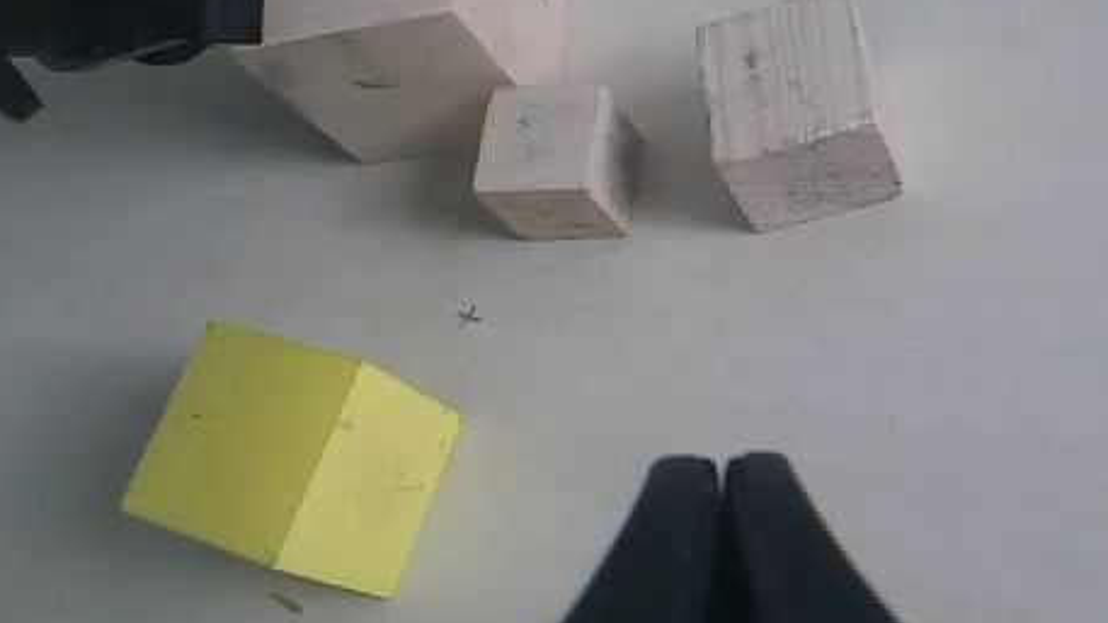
- To list the yellow cube at <292, 459> ahead of the smallest cube at <556, 175> when naming things across the image from one edge to the other, which edge, left or right, do you begin at?
- Left
- Claim one: the smallest cube at <556, 175> sits left of the yellow cube at <292, 459>. Claim two: the smallest cube at <556, 175> sits right of the yellow cube at <292, 459>. Which claim is false, the first claim or the second claim?
- The first claim
